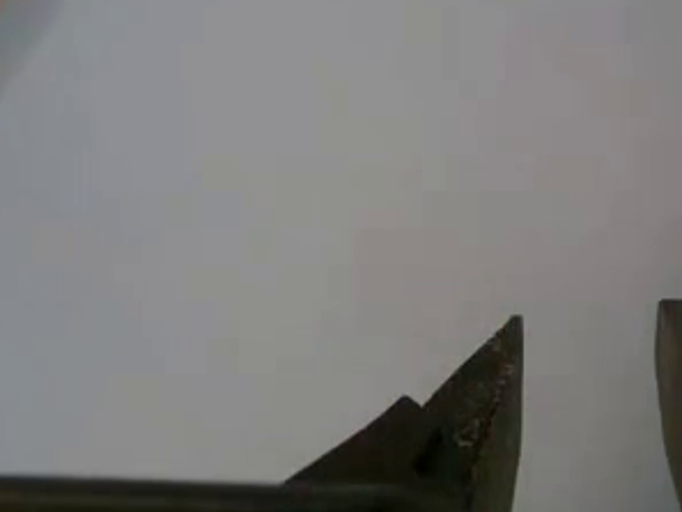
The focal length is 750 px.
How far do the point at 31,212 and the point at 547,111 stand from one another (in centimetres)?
19.8

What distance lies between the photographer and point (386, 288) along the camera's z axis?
276mm

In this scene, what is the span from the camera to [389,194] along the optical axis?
27.7cm

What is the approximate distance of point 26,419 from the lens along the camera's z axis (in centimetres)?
30.6

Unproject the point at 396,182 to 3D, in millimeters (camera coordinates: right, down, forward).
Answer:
(21, -27, 277)

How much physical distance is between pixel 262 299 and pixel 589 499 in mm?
138

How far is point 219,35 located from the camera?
0.964 feet

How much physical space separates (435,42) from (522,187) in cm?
6.4

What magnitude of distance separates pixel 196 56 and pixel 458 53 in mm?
100

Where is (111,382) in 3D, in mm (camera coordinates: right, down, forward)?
(-81, 45, 299)

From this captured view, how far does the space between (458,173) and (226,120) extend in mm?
90

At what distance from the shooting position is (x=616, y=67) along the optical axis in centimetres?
25.9

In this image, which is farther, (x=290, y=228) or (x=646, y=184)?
(x=290, y=228)

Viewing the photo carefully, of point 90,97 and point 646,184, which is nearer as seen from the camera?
point 646,184

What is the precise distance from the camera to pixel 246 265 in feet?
0.95

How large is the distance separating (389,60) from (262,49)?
4.8 centimetres

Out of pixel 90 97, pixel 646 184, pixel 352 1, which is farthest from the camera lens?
pixel 90 97

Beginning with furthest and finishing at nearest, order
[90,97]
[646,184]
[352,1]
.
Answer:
1. [90,97]
2. [352,1]
3. [646,184]

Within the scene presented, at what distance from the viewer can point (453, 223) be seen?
271mm

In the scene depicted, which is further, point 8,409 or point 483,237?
point 8,409

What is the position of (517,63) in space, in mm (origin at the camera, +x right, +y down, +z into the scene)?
(65, -72, 267)

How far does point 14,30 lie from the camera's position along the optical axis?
0.31 metres

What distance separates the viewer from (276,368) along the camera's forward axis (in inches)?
11.22
